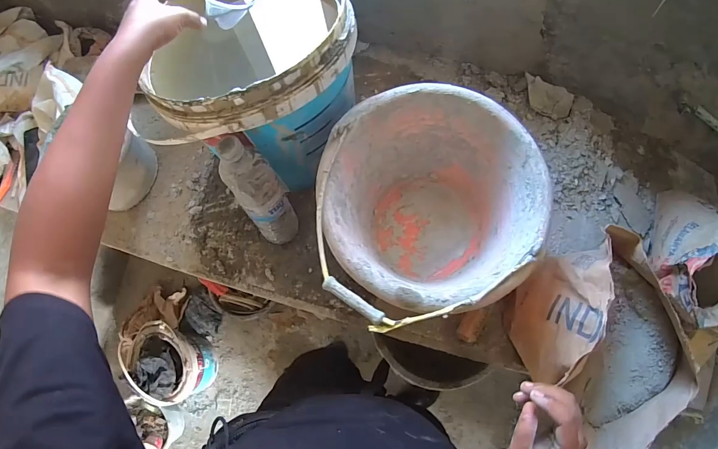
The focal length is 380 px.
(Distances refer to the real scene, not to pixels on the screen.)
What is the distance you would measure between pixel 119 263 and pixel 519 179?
1702 millimetres

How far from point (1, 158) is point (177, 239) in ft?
2.21

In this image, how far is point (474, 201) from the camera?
1.987ft

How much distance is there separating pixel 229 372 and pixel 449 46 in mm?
1414

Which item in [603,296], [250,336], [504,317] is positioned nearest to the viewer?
[603,296]

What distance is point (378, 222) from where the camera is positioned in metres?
0.62

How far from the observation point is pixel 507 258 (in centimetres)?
44.0

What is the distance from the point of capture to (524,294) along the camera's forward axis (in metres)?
0.54

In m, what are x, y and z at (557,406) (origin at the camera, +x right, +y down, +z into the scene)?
(0.178, 0.145, 0.262)

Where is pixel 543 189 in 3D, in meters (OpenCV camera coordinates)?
(0.230, -0.049, 0.428)

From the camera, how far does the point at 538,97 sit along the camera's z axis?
630 mm

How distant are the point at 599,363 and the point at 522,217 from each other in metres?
0.28

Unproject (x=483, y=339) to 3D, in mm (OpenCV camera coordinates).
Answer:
(205, 176, 562)

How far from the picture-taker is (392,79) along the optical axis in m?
0.72

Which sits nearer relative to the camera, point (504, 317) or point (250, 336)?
point (504, 317)

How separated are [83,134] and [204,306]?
130.8 centimetres

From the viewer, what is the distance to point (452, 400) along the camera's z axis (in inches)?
54.63

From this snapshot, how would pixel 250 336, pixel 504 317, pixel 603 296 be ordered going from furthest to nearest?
pixel 250 336 > pixel 504 317 > pixel 603 296

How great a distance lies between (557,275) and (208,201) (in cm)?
60.8

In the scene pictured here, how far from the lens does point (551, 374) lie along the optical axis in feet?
1.47

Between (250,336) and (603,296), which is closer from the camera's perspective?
(603,296)

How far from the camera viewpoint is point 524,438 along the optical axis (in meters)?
0.27
